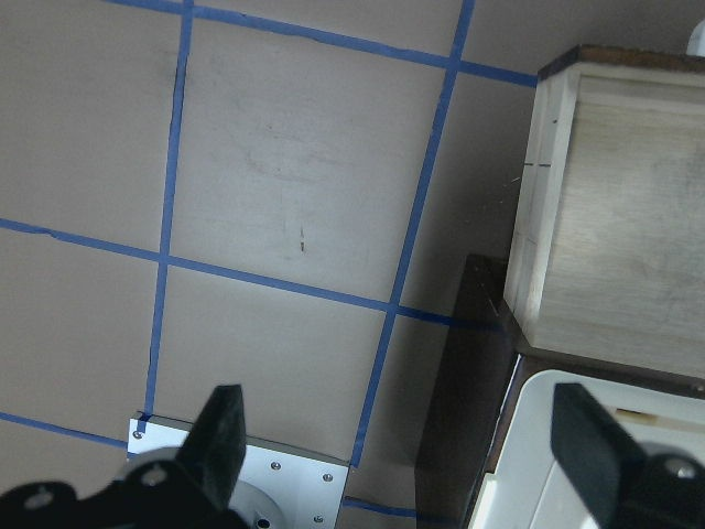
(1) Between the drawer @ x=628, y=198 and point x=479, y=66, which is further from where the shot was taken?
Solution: Point x=479, y=66 is more distant.
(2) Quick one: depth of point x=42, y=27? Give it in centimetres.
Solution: 46.2 centimetres or so.
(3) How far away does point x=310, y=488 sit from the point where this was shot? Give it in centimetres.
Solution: 58.2 centimetres.
